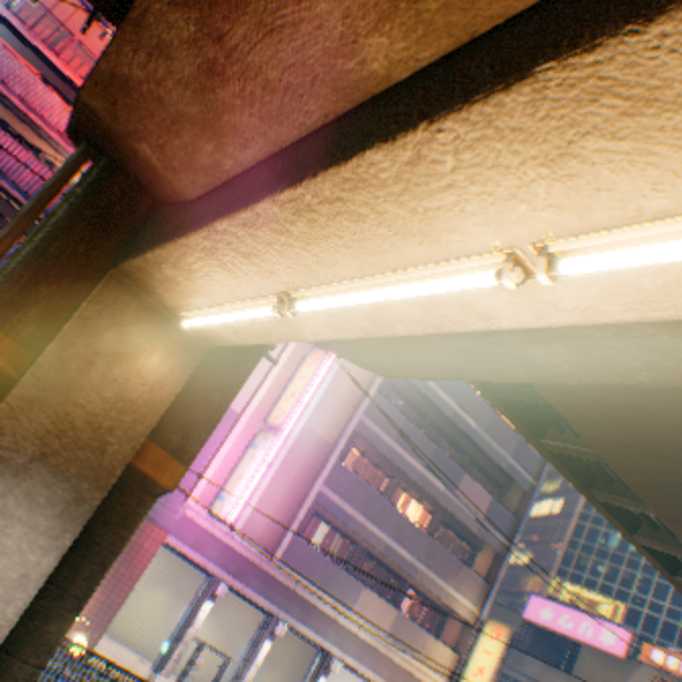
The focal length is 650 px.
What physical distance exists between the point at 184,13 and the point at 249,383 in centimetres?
1946

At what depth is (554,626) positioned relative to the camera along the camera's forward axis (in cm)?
3741

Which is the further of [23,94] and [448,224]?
[23,94]

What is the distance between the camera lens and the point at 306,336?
236 inches

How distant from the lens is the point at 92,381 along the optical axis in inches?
279

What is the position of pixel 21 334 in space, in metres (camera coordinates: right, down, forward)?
(-3.58, -0.07, 6.94)

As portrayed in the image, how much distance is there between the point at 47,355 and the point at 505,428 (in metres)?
26.0

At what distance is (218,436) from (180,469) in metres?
14.5

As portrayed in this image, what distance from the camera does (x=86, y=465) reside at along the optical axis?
7.02 meters

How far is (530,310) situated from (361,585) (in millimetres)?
23472

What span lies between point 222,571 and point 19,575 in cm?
1662

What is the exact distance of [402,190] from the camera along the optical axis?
3538 mm

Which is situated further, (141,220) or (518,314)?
(141,220)

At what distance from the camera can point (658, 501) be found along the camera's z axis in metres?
8.69

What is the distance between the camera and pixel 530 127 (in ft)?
9.11

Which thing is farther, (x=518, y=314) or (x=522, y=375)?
(x=522, y=375)

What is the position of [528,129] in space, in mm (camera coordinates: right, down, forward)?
(771, -894, 2791)

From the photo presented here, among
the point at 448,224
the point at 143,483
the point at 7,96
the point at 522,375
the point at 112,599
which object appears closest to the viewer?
the point at 448,224

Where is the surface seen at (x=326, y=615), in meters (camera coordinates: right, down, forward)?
(-0.67, 10.17, 24.69)

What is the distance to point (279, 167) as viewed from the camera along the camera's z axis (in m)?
4.55

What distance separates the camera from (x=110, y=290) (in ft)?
23.7

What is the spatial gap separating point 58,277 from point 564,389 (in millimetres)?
5854

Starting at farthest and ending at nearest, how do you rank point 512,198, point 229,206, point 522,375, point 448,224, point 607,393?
point 607,393 > point 522,375 > point 229,206 > point 448,224 > point 512,198
